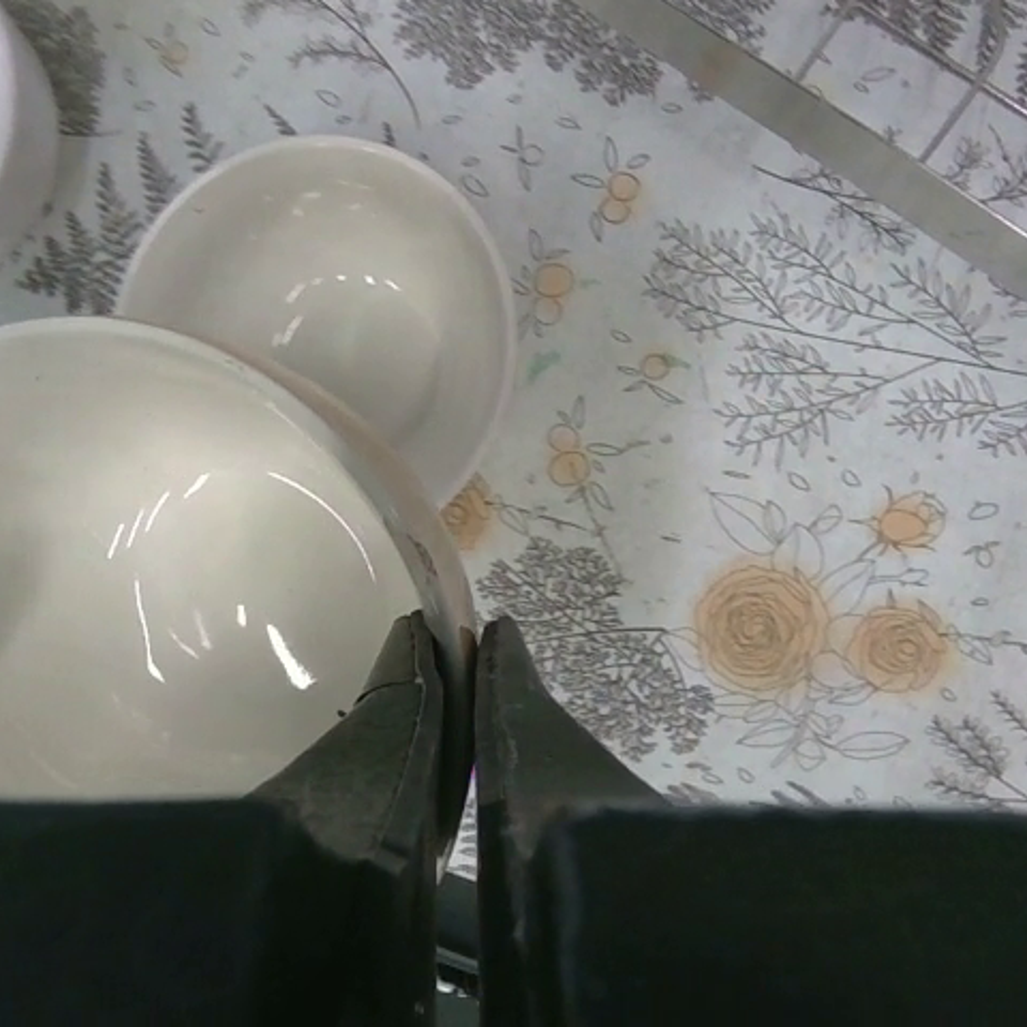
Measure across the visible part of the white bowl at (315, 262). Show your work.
True size ≈ 10.6 cm
Opposite edges: (187, 191), (510, 380)
Size in pixels = √((510 − 187)² + (380 − 191)²) = 374 px
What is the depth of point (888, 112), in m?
0.281
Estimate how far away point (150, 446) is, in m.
0.172
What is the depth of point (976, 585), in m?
0.278
